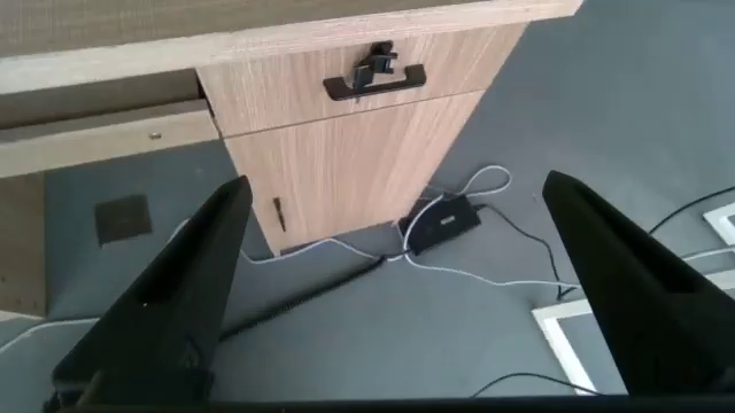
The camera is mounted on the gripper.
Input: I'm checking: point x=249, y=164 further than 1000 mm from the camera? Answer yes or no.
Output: No
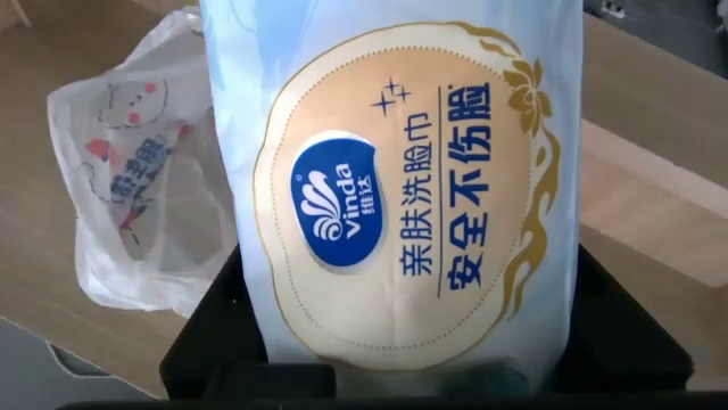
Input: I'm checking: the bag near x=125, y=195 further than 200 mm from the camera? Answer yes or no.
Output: Yes
